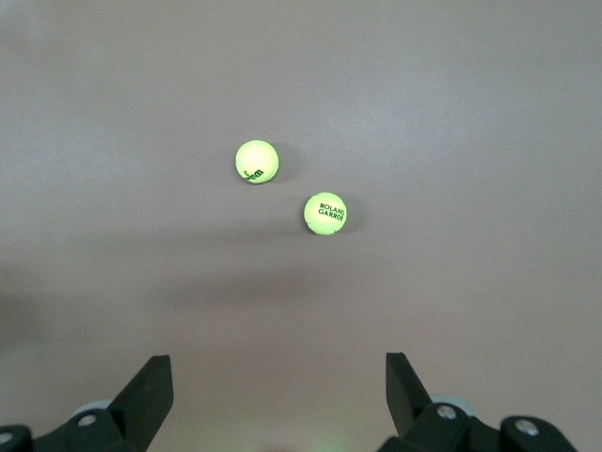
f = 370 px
The fuzzy yellow-green tennis ball at [256, 155] is located 43.7cm from the end effector's fingertips.
